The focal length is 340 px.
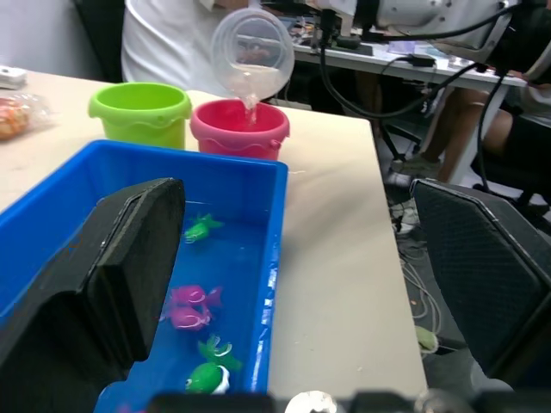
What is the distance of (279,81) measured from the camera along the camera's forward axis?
359mm

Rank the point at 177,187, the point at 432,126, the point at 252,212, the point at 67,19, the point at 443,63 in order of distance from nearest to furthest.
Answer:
the point at 177,187 < the point at 252,212 < the point at 67,19 < the point at 443,63 < the point at 432,126

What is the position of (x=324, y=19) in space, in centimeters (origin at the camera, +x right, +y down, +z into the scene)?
(4.6, -16.7, 29.6)

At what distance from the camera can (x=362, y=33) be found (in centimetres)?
30.3

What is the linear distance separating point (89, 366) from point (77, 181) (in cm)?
26.3

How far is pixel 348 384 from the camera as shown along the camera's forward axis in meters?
0.213

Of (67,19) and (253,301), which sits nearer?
(253,301)

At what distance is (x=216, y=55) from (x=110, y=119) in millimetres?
134

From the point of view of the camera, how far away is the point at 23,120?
45.8 centimetres

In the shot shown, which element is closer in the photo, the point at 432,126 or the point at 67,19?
the point at 67,19

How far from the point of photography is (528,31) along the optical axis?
261 millimetres

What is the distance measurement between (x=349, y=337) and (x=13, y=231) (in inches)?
9.45

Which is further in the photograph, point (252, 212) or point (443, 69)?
point (443, 69)

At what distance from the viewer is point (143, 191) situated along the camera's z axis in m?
0.075

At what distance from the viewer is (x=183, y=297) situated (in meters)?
0.234

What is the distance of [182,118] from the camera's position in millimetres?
374

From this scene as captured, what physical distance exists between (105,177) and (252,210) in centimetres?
14.2

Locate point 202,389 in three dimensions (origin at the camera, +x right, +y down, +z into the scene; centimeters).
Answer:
(-3.9, 10.2, 18.5)

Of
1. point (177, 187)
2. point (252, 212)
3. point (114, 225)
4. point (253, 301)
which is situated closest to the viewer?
point (114, 225)

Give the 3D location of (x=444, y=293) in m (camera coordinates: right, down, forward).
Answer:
(0.043, 0.022, 0.082)

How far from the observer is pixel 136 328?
64 mm

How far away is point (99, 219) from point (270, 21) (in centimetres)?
31.0

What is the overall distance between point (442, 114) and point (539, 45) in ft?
4.142
